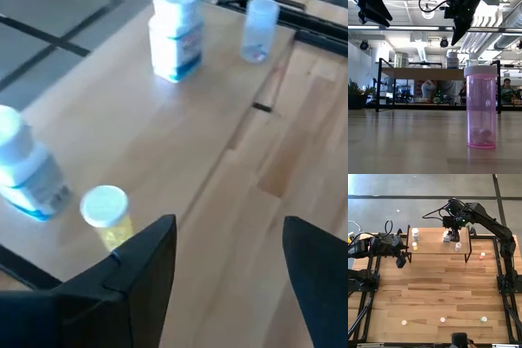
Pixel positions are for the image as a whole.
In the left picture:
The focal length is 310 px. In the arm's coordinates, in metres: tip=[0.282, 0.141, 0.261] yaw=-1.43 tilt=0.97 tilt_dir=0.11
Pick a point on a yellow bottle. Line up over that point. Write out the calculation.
Yellow bottle: at (105, 210)
Going straight down, the gripper lands at: (207, 343)
Gap right in the image ≈ -0.068 m
Gap up in the image ≈ 0.042 m
Image right, in the arm's axes = (cos(yaw), sin(yaw)) = (cos(-1.43), sin(-1.43)) = (0.140, -0.990)
Image up, in the arm's axes = (-sin(yaw), cos(yaw)) = (0.990, 0.140)
Move = gap right × image right + gap up × image up = -0.068 × (0.140, -0.990) + 0.042 × (0.990, 0.140) = (0.032, 0.073) m
Goal = tip + move = (0.282, 0.141) + (0.032, 0.073) = (0.314, 0.214) m
Length of the move = √(0.032² + 0.073²) = 0.080 m
Lined up before the move (within 0.02 m)? 0.080 ≥ 0.02, so no
